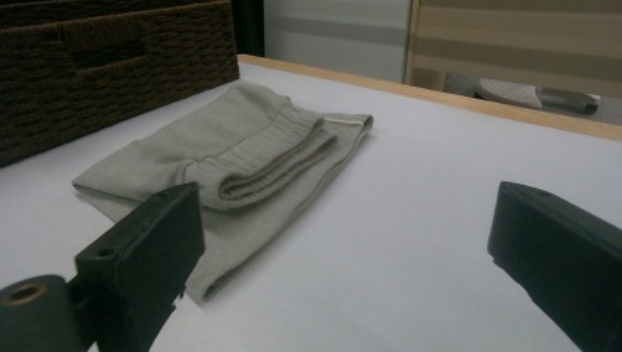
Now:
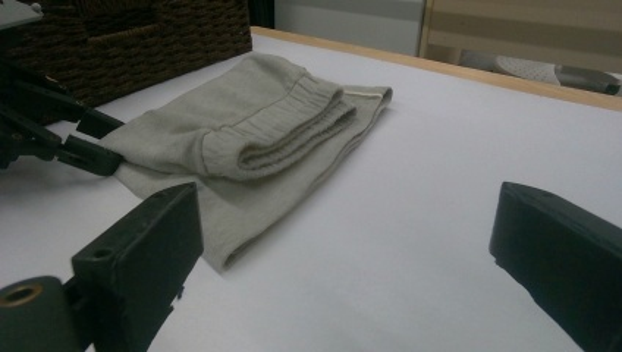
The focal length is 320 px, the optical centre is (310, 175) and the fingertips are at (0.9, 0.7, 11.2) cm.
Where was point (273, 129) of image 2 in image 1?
[255, 159]
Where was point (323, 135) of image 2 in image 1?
[305, 163]
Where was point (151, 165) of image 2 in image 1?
[134, 196]
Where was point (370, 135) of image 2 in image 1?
[351, 162]
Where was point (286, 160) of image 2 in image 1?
[268, 189]
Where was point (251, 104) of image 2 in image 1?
[235, 134]
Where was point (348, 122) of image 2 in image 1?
[330, 150]
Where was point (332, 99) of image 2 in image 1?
[313, 128]
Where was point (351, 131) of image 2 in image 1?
[332, 158]
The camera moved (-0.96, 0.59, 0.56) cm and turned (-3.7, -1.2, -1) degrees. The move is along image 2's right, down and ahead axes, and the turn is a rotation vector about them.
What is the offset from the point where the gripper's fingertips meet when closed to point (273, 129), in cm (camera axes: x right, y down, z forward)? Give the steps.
Match in image 1: (255, 159)
Lens distortion: small
With the camera's turn undone = (255, 159) rotated by (3.7, 1.2, 1) degrees = (262, 137)
Disparity in x = 262 - 273 = -11 px
Pixels from centre = 262 - 310 = -48 px
Depth = (focal length * move right - pixels from centre * move ahead) / disparity = (320 * (-0.96) - (-48) * 0.56) / (-11) = (-307.2 - (-26.88)) / (-11) = -280.32 / (-11) = 25.5 cm
Right of the camera = (x - centre x) * depth / focal length = (273 - 310) * 25.5 / 320 = -2.9 cm
Down from the camera = (y - centre y) * depth / focal length = (129 - 175) * 25.5 / 320 = -3.7 cm
Offset = (right, down, depth) - fingertips = (-2.9, -3.7, 25.5) - (0.9, 0.7, 11.2) = (-3.8, -4.4, 14.3) cm
If I closed now, would that point be between the fingertips? no
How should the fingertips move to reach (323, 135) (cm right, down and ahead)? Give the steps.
Match in image 1: (305, 163)
Lens distortion: small
With the camera's turn undone = (305, 163) rotated by (3.7, 1.2, 1) degrees = (312, 142)
Disparity in x = 312 - 323 = -11 px
Pixels from centre = 312 - 310 = 2 px
Depth = (focal length * move right - pixels from centre * move ahead) / disparity = (320 * (-0.96) - 2 * 0.56) / (-11) = (-307.2 - 1.12) / (-11) = -308.32 / (-11) = 28.0 cm
Right of the camera = (x - centre x) * depth / focal length = (323 - 310) * 28.0 / 320 = 1.1 cm
Down from the camera = (y - centre y) * depth / focal length = (135 - 175) * 28.0 / 320 = -3.5 cm
Offset = (right, down, depth) - fingertips = (1.1, -3.5, 28.0) - (0.9, 0.7, 11.2) = (0.2, -4.2, 16.8) cm
If I closed now, would that point be between the fingertips? no
